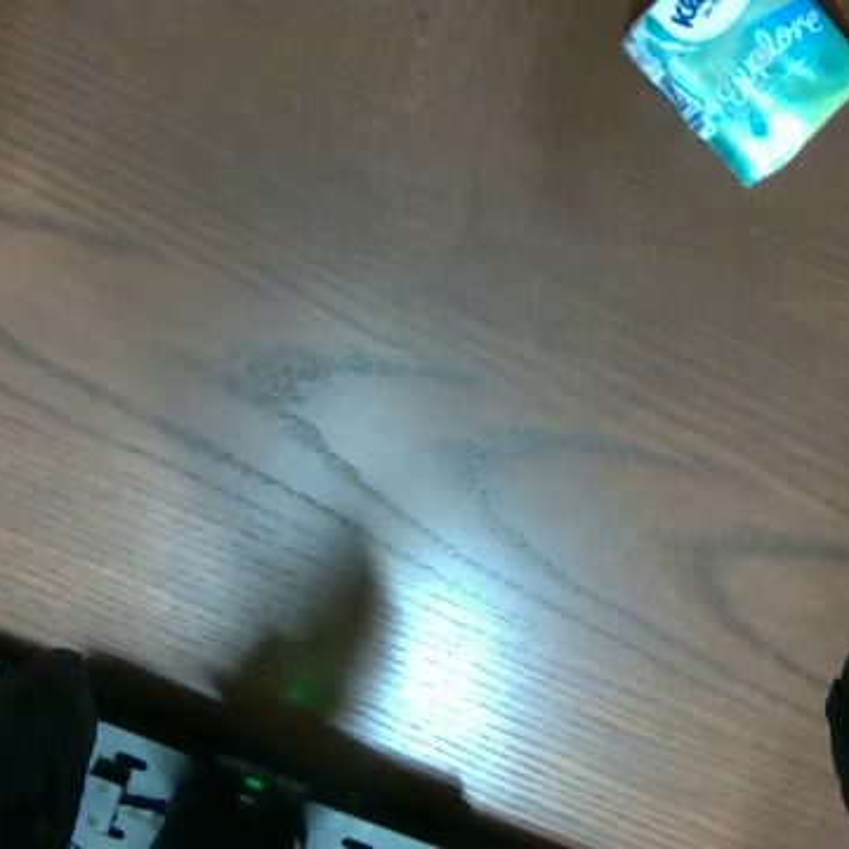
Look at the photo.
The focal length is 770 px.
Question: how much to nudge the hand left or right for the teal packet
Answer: Approximately 10.7 centimetres right.

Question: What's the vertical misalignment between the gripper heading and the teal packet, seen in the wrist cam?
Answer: Nudge it 6.8 centimetres up.

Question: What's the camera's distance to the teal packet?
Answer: About 26.8 centimetres from the camera.

